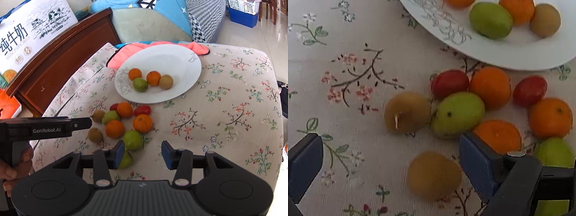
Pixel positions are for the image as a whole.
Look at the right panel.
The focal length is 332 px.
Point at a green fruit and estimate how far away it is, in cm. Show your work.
Position in the image: (490, 19)
Edges: (469, 9), (510, 30)
Size in the image = √((510 - 469)² + (30 - 9)²) = 46 px
Physical size ≈ 3.6 cm
Distance = focal length · physical size / size in the image = 332 · 3.6 / 46 = 26.0 cm
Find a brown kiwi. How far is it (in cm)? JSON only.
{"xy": [545, 19], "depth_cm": 25.7}
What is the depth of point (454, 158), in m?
0.20
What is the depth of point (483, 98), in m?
0.21
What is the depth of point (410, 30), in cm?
26.4
